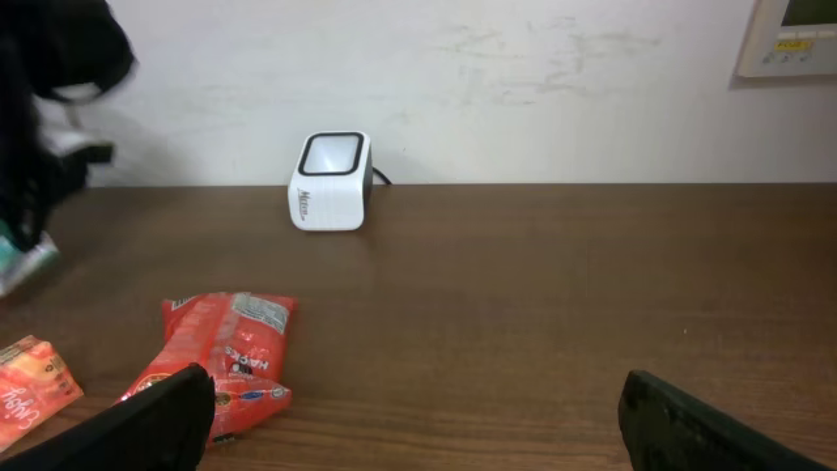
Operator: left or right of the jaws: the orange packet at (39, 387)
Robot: Hmm, left.
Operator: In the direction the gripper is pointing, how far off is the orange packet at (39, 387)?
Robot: Around 14 centimetres to go.
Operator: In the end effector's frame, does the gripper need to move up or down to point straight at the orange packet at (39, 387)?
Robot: Shift down.
